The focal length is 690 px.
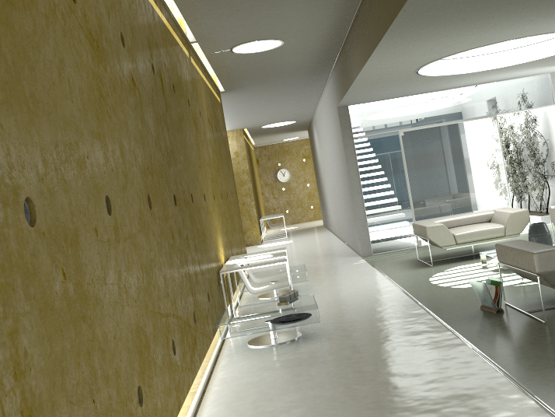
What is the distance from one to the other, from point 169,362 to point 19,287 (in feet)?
6.85

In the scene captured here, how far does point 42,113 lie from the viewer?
2517 millimetres

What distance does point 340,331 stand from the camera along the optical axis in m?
6.45

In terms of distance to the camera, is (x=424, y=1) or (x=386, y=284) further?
(x=386, y=284)

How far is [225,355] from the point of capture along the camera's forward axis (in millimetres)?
6294

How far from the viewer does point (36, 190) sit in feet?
7.67

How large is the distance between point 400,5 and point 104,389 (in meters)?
4.10

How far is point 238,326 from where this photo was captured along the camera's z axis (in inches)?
261

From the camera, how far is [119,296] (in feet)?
10.4

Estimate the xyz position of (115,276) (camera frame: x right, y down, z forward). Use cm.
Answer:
(-73, 31, 317)

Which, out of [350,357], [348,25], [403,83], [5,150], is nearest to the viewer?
[5,150]

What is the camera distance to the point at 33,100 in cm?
244

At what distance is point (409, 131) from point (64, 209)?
401 inches

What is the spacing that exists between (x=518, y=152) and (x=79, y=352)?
1247cm

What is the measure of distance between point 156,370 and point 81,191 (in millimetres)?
1263

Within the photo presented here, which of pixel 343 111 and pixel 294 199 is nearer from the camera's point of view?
pixel 343 111

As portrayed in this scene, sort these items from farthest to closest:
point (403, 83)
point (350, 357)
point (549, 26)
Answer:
1. point (403, 83)
2. point (549, 26)
3. point (350, 357)

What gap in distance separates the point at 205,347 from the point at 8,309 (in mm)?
3706

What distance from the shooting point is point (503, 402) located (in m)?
3.88

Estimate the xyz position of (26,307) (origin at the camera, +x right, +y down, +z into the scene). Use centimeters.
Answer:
(-75, 29, 209)

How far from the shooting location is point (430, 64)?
9982mm

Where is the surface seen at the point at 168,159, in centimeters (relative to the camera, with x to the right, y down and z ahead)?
(-82, -37, 524)

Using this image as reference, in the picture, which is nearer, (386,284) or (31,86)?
(31,86)
